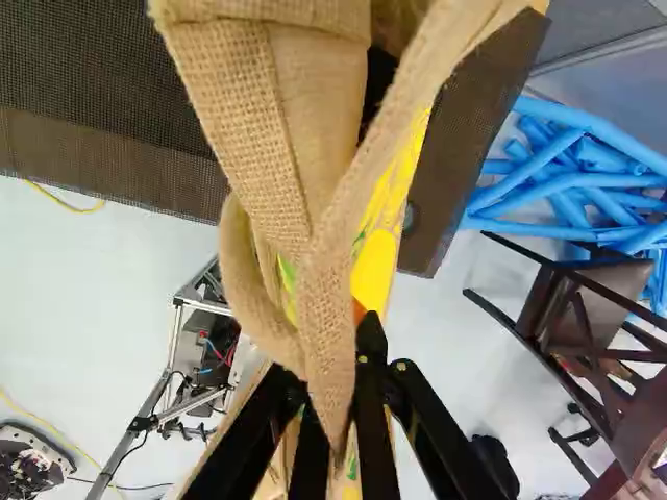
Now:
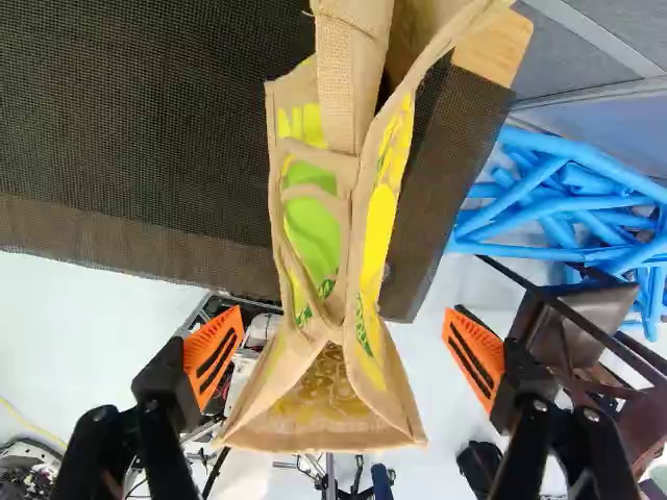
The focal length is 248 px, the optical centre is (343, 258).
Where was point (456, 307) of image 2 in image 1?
[465, 291]
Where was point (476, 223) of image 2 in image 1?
[488, 200]
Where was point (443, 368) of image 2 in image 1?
[449, 356]
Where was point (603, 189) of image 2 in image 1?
[616, 166]
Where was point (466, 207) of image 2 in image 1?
[479, 184]
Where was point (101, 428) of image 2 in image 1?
on the gripper
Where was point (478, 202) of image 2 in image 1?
[491, 179]
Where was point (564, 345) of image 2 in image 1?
[585, 315]
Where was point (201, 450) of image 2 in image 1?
[201, 425]
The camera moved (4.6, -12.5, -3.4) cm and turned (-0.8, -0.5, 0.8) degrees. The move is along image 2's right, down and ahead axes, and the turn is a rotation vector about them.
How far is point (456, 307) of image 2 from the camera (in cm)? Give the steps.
In image 1: (465, 291)
Lens distortion: small
With the camera's turn undone = (465, 291) rotated by (0.8, 0.5, -0.8) degrees = (468, 286)
Parallax in y = 286 − 307 = -21 px
Pixels from centre = 286 − 258 = 28 px
Depth = (focal length × move down − pixels from centre × move ahead) ÷ parallax = (248 × (-12.5) − 28 × (-3.4)) ÷ (-21) = (-3100 − (-95.2)) ÷ (-21) = -3004.8 ÷ (-21) = 143.1 cm
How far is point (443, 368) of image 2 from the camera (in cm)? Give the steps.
In image 1: (449, 356)
Lens distortion: small
With the camera's turn undone = (449, 356) rotated by (0.8, 0.5, -0.8) degrees = (452, 351)
Parallax in y = 351 − 368 = -17 px
Pixels from centre = 351 − 258 = 93 px
Depth = (focal length × move down − pixels from centre × move ahead) ÷ parallax = (248 × (-12.5) − 93 × (-3.4)) ÷ (-17) = (-3100 − (-316.2)) ÷ (-17) = -2783.8 ÷ (-17) = 163.8 cm
